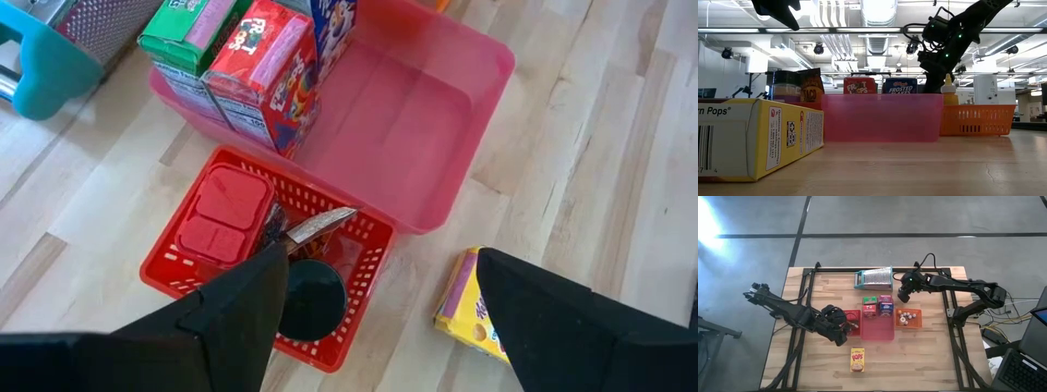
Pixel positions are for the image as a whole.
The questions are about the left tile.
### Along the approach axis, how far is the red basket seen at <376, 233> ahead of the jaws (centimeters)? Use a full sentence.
Ignoring sideways offset, the red basket seen at <376, 233> is ahead of the fingertips along the tool axis by 15.5 cm.

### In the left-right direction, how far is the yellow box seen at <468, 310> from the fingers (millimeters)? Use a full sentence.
Measured left/right from the fingertips, the yellow box seen at <468, 310> sits 77 mm to the right.

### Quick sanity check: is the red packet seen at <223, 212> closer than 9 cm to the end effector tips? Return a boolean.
False

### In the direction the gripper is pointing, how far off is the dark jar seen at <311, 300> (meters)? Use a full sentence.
Measured along the approach axis, the fingertips are short of the dark jar seen at <311, 300> by 0.062 m.

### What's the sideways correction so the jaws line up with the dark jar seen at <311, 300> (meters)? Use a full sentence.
I need to move sideways to line up with the dark jar seen at <311, 300>, and the move is 0.032 m to the left.

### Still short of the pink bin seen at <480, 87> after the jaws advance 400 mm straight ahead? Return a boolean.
False

